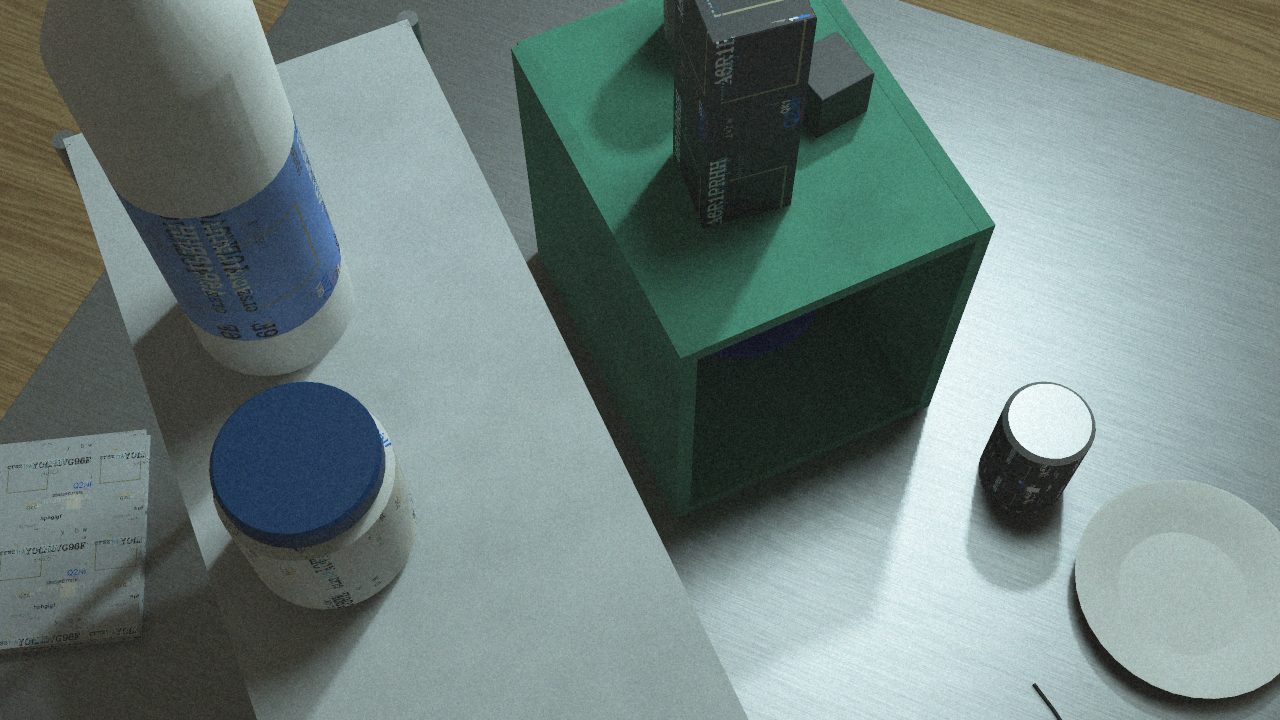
Using depth, how far is the cube at pixel <835, 85> from the can at pixel <1036, 447> in metres? No need to be exact. Use a full sentence.
The estimated distance from the can at pixel <1036, 447> to the cube at pixel <835, 85> is 0.34 m.

Give the depth of the can at pixel <1036, 447> relative to the camera. Measure in metres. No need to be exact. Use a full sentence.
The camera is separated from the can at pixel <1036, 447> by 1.19 m.

The cube at pixel <835, 85> — depth in metres? No need to be exact. Use a full sentence.
From the viewpoint of this photo, the cube at pixel <835, 85> is 1.07 m away.

camera to the jar at pixel <313, 495> distance pls
Measure in metres. No need to be exact. Use a full sentence.
The estimated depth of the jar at pixel <313, 495> from the camera is 0.67 m.

Work out whether the spot at pixel <1206, 304> or the box at pixel <740, 102> is the more distant one. Use a full sentence.
As for the spot at pixel <1206, 304> and the box at pixel <740, 102>, the farther away is the spot at pixel <1206, 304>.

Tell me: the spot at pixel <60, 123> or the spot at pixel <257, 701>, which is nearer the camera? Use a full sentence.
The spot at pixel <60, 123> and the spot at pixel <257, 701> differ in depth, and the closer of them is the spot at pixel <257, 701>.

From the camera's viewpoint, is the spot at pixel <721, 417> closer in than the spot at pixel <414, 244>?
no

Please tell me the depth of the spot at pixel <1192, 671> as seen from the camera. Measure in metres. No need to be exact. Use a full sentence.
Measured from the camera, the spot at pixel <1192, 671> is 1.21 m away.

